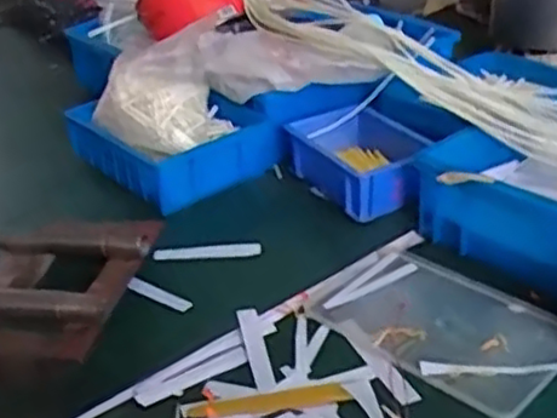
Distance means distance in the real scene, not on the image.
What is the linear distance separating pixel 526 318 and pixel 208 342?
25.3 centimetres

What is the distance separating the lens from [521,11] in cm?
111.3

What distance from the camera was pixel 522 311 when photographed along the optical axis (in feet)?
2.17

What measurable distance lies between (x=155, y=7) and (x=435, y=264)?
1.799 feet

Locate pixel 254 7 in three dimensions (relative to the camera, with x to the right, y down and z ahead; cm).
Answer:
(-3.4, -26.2, 105.3)

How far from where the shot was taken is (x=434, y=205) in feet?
2.36

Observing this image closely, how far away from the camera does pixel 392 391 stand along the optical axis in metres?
0.58

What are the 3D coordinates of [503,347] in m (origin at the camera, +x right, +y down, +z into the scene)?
(0.166, 0.104, 0.619)

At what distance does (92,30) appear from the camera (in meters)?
1.08

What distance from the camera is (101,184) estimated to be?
0.99 metres

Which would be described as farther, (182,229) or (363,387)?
(182,229)

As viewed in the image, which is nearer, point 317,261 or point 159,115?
point 317,261

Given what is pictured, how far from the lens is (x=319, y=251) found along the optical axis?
0.73 metres

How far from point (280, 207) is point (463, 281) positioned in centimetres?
19.4

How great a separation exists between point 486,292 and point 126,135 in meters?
0.40

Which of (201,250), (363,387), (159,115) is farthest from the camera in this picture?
(159,115)

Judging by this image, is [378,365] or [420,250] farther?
[420,250]

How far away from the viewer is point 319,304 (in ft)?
2.19

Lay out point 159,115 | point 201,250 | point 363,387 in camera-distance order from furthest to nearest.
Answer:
1. point 159,115
2. point 201,250
3. point 363,387

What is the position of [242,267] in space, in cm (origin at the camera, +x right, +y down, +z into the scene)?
(-3.3, 5.2, 71.1)

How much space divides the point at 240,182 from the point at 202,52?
0.14 metres

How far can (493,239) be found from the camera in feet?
2.28

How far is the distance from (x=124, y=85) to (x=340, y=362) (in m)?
0.39
